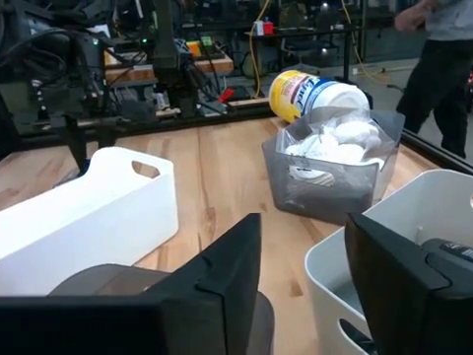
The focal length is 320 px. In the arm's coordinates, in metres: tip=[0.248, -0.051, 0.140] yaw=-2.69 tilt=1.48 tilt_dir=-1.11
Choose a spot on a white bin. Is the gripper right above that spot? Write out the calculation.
White bin: pixel (429, 211)
Where the gripper would land: below the image
Gap right in the image ≈ 0.128 m
Gap up in the image ≈ 0.180 m
Image right, in the arm's axes = (cos(yaw), sin(yaw)) = (cos(-2.69), sin(-2.69)) = (-0.900, -0.436)
Image up, in the arm's axes = (-sin(yaw), cos(yaw)) = (0.436, -0.900)
Move = gap right × image right + gap up × image up = 0.128 × (-0.900, -0.436) + 0.180 × (0.436, -0.900) = (-0.037, -0.218) m
Goal = tip + move = (0.248, -0.051) + (-0.037, -0.218) = (0.211, -0.269) m
Distance to move = √((-0.037)² + (-0.218)²) = 0.221 m
Lined up (within 0.02 m)? 0.221 ≥ 0.02, so no
